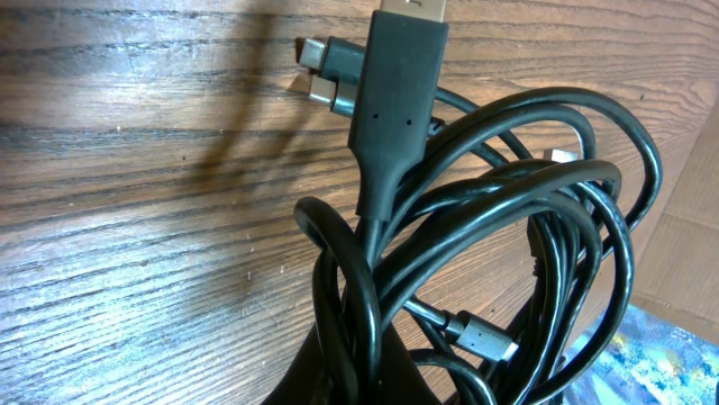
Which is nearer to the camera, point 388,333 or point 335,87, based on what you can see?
point 388,333

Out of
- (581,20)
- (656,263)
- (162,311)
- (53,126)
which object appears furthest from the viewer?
(656,263)

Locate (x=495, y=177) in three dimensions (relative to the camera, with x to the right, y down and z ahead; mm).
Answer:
(35, -7, 93)

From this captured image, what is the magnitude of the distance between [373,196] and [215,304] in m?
0.074

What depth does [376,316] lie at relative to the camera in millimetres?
75

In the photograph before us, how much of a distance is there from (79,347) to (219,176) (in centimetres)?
5.9

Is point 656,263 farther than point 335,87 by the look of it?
Yes

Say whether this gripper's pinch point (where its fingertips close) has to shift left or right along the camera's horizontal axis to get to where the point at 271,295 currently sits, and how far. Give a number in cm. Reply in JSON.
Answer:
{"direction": "left", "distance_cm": 3.2}

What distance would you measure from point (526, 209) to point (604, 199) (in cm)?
4.3

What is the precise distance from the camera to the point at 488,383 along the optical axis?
133 mm

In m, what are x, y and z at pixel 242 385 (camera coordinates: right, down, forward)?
(-0.047, 0.072, 0.143)

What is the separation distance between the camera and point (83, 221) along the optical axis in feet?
0.287

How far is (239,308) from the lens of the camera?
12.8 cm

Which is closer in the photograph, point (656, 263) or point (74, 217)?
point (74, 217)

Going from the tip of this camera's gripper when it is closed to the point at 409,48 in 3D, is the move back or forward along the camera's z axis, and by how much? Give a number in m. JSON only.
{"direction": "back", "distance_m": 0.017}

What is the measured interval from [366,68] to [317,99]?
0.117ft

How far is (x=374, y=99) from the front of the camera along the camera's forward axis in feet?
0.258

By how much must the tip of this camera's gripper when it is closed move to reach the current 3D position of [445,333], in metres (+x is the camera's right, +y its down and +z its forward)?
(0.030, 0.011, 0.029)

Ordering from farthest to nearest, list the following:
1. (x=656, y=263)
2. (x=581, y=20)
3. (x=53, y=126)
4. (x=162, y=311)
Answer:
(x=656, y=263)
(x=581, y=20)
(x=162, y=311)
(x=53, y=126)

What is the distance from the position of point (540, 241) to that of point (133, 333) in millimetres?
130

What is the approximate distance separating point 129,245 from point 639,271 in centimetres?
92.9

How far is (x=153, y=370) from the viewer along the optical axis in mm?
115

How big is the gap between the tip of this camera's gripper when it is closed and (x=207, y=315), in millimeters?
56

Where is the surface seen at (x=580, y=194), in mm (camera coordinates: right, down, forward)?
(67, -3, 111)

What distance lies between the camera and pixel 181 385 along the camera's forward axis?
0.124 metres

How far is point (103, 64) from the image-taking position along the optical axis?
0.079 metres

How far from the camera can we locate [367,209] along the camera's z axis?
0.265 ft
